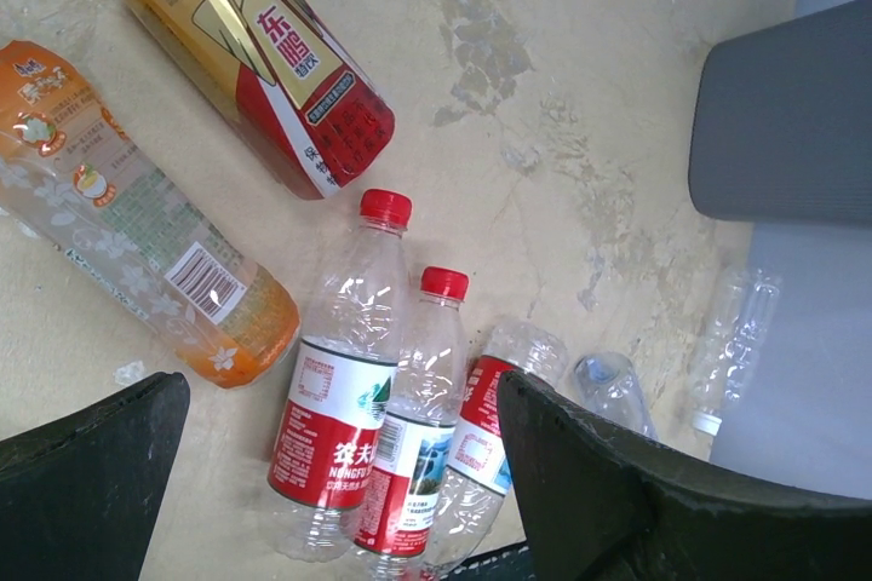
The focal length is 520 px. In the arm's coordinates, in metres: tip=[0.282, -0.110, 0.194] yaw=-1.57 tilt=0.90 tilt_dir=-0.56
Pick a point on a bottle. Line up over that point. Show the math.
Bottle: at (24, 132)
Spot straight below the gripper: (207, 320)
Offset right in the picture ≈ -0.069 m
Offset up in the picture ≈ 0.079 m
Picture right, in the arm's axes = (cos(yaw), sin(yaw)) = (cos(-1.57), sin(-1.57)) = (0.001, -1.000)
Picture up, in the arm's axes = (-sin(yaw), cos(yaw)) = (1.000, 0.001)
Move = offset right * picture right + offset up * picture up = -0.069 * (0.001, -1.000) + 0.079 * (1.000, 0.001) = (0.079, 0.069) m
Goal = tip + move = (0.282, -0.110) + (0.079, 0.069) = (0.361, -0.041) m
Length of the move = sqrt(0.079^2 + 0.069^2) = 0.105 m
Lined up already (within 0.02 m)? 0.105 >= 0.02, so no
